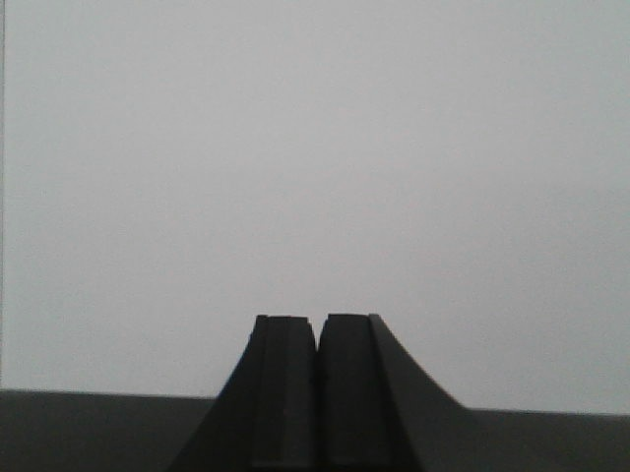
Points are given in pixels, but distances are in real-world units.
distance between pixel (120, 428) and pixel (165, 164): 407 mm
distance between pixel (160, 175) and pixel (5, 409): 424 mm
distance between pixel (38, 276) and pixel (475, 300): 735 mm
